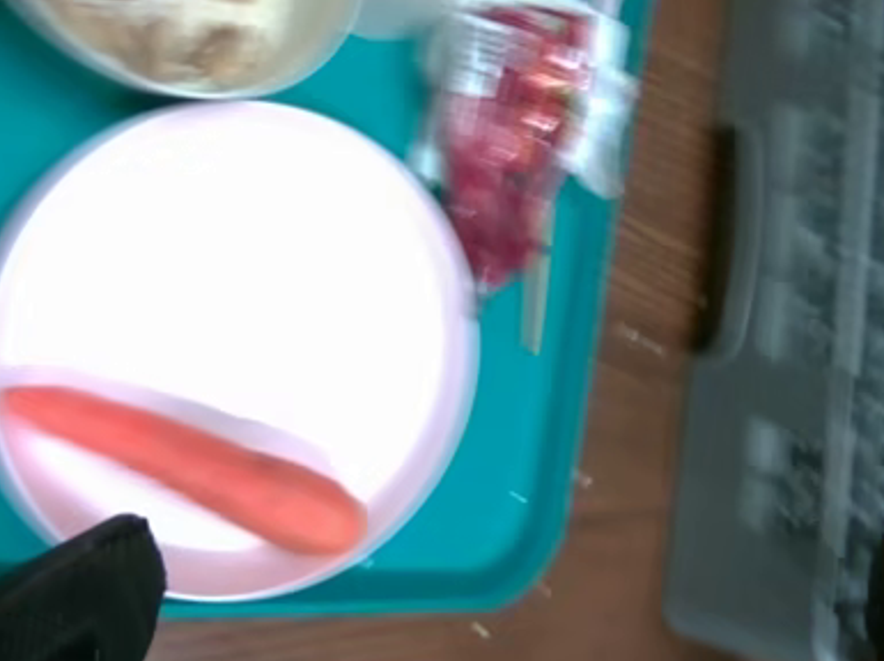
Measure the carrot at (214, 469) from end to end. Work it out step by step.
Physical span: about 12.2 cm
Endpoints: (41, 386), (360, 539)
Span in pixels = sqrt((360 - 41)^2 + (539 - 386)^2) = 354 px
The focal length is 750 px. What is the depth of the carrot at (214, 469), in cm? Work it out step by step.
Distance from the camera = focal length * physical span / span in pixels = 750 * 12.2 / 354 = 25.8 cm
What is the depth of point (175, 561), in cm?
26.5
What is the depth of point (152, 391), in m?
0.27
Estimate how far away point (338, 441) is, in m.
0.31
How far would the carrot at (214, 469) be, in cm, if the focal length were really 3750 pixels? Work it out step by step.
Distance from the camera = focal length * physical span / span in pixels = 3750 * 12.2 / 354 = 129.2 cm
